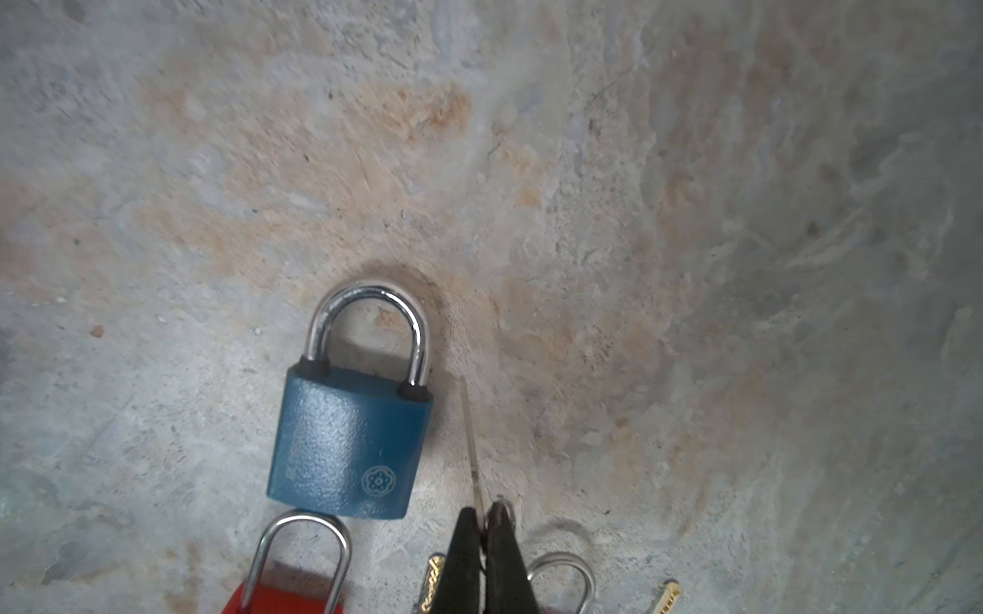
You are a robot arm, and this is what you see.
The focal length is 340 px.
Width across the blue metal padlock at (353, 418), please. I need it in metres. approximately 0.043m
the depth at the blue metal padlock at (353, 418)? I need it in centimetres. approximately 10.3cm
